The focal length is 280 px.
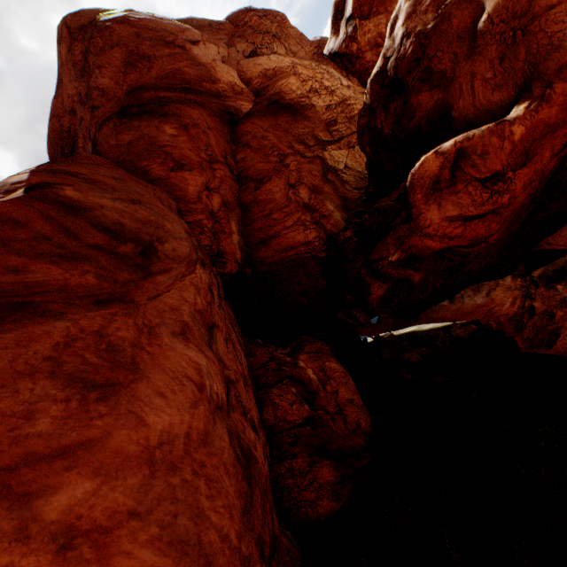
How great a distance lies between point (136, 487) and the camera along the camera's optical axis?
602 cm

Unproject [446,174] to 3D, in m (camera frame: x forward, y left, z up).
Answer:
(9.07, -5.23, 3.47)

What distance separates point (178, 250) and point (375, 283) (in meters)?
8.43

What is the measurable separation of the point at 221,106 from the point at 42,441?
17.2m

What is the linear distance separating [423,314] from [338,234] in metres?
6.40

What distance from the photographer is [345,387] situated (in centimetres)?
1394

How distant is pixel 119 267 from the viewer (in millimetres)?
8820

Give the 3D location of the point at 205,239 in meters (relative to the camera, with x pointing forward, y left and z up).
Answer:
(15.02, 4.11, 2.32)

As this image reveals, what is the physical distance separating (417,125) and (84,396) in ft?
46.9

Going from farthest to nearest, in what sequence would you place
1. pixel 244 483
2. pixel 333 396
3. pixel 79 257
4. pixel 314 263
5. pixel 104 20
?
pixel 104 20 → pixel 314 263 → pixel 333 396 → pixel 79 257 → pixel 244 483

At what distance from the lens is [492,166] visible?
849 cm

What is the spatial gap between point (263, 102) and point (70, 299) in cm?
1561

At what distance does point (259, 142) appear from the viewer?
16453 mm

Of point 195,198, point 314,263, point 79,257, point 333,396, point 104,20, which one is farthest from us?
point 104,20

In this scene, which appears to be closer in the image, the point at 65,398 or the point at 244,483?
the point at 65,398

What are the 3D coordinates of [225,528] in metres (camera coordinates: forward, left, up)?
(6.53, 1.34, -5.64)

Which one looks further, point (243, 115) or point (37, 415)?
point (243, 115)

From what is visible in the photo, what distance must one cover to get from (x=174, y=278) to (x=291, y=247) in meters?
7.83

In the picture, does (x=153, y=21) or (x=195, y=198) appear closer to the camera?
(x=195, y=198)

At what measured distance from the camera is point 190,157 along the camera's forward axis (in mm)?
14609

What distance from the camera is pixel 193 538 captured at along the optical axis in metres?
5.90

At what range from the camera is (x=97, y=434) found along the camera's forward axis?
582cm

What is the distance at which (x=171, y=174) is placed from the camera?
1438cm
